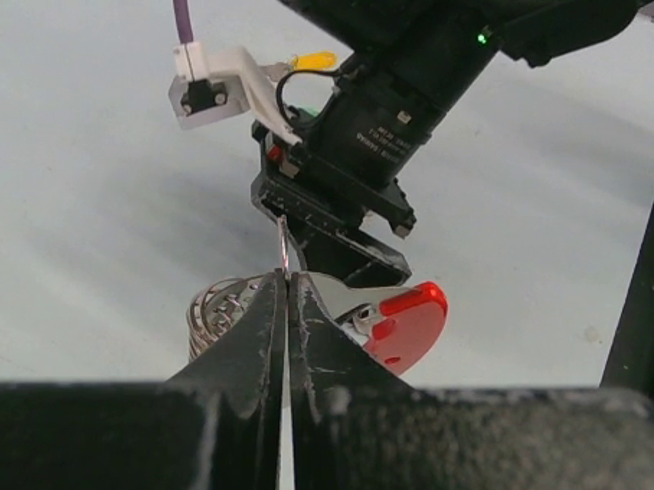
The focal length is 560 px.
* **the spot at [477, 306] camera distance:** 44.1 cm
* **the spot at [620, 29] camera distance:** 24.8 cm
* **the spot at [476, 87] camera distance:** 56.2 cm
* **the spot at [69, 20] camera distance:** 56.2 cm
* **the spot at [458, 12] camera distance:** 25.7 cm
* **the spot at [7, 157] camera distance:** 46.9 cm
